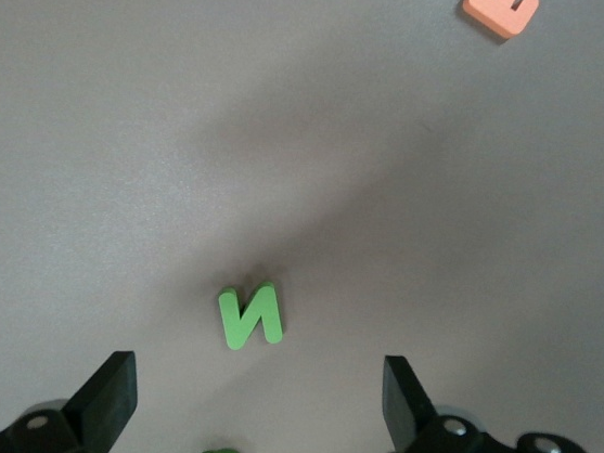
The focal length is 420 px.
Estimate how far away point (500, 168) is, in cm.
22.0
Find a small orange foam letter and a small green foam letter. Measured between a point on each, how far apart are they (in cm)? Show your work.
Small orange foam letter: pixel (493, 11), depth ≈ 20.2 cm
Small green foam letter: pixel (262, 307), depth ≈ 22.0 cm
Gap in the image plane ≈ 18.5 cm
Depth gap = 22.0 - 20.2 = 1.8 cm
Total distance = sqrt(gap in the image plane^2 + depth gap^2) = sqrt(18.5^2 + 1.8^2) = 18.6 cm
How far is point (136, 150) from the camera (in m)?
0.212
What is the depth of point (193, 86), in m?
0.209
